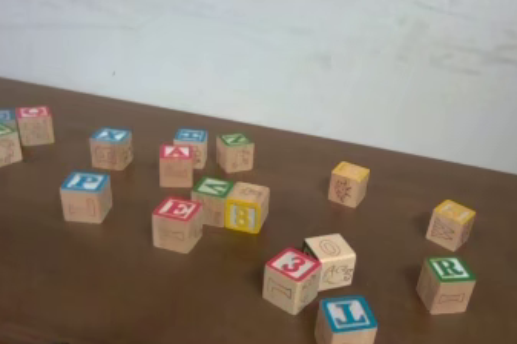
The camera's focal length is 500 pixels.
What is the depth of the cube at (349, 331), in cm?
32.5
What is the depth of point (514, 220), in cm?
51.7
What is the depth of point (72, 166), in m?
0.485
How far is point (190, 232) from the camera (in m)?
0.391
